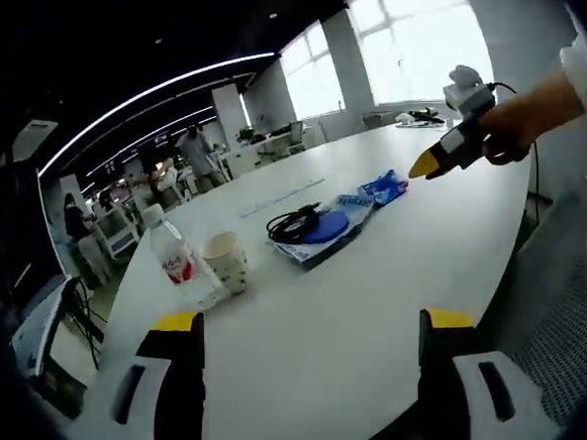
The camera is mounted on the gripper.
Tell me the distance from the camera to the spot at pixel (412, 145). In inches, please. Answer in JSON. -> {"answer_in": 30.7}
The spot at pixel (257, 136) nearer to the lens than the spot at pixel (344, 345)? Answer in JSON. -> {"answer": false}
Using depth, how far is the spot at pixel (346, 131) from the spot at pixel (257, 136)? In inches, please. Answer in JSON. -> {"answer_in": 61.7}
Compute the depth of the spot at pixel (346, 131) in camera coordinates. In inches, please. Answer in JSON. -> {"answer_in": 135.4}
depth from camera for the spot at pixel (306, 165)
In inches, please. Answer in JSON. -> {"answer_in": 36.6}
